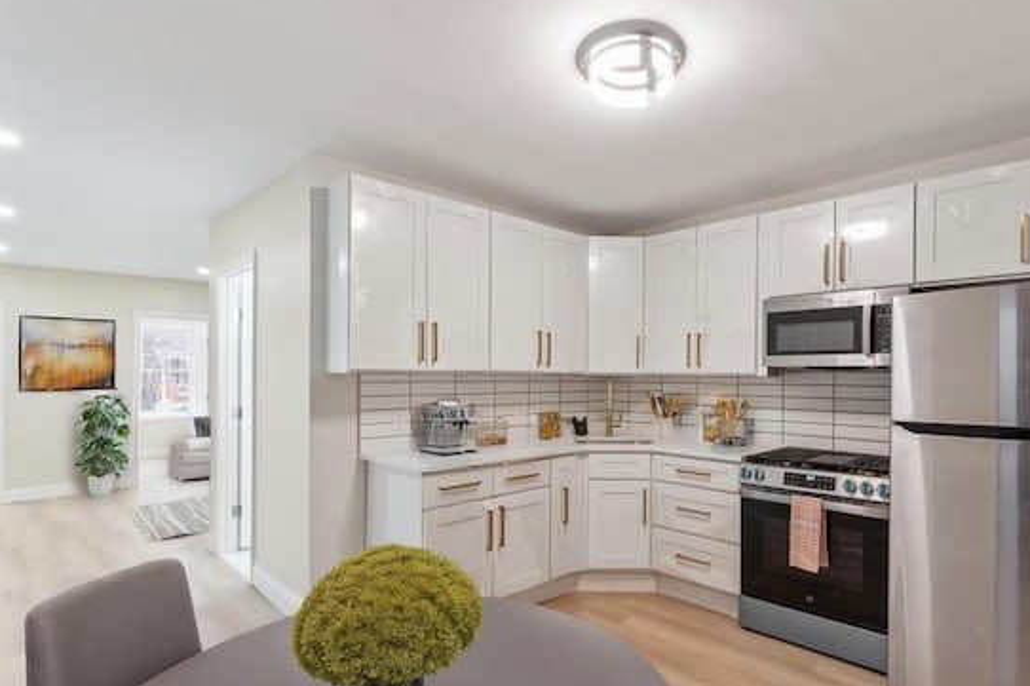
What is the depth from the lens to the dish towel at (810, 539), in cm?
282.8
